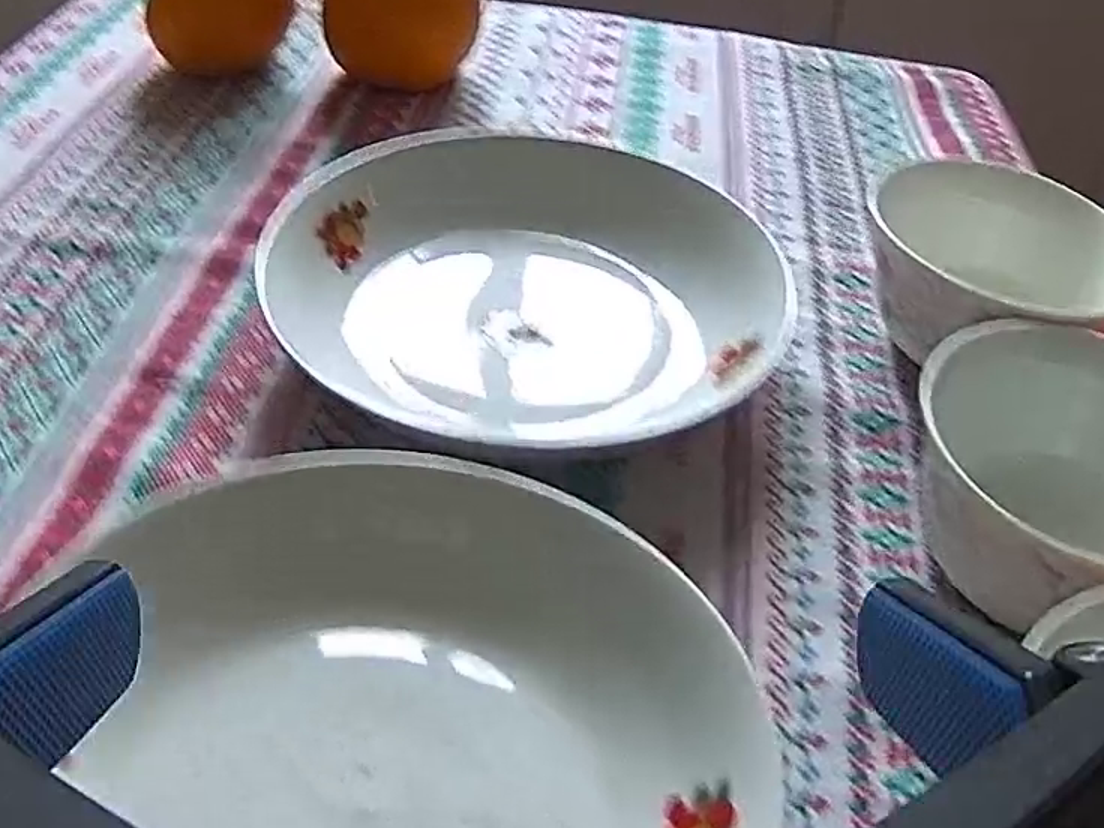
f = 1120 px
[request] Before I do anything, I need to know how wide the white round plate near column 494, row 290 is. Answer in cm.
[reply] about 18.1 cm
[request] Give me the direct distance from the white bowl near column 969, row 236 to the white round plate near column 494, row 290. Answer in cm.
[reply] about 19.1 cm
